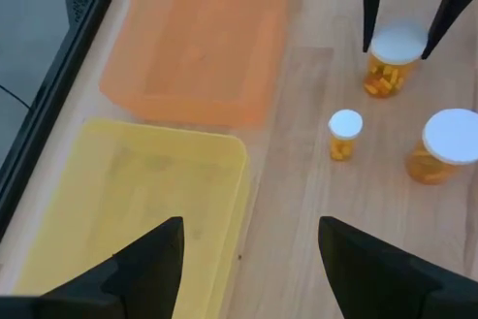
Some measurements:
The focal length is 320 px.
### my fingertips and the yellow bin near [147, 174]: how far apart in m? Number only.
0.277

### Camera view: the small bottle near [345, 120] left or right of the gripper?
right

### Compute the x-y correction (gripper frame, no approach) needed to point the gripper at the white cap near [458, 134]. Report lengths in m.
right 0.166; up 0.006

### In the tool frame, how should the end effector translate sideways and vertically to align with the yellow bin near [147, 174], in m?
left 0.101; down 0.066

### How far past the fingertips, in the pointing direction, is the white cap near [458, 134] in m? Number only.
0.136

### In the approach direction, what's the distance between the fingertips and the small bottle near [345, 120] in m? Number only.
0.170

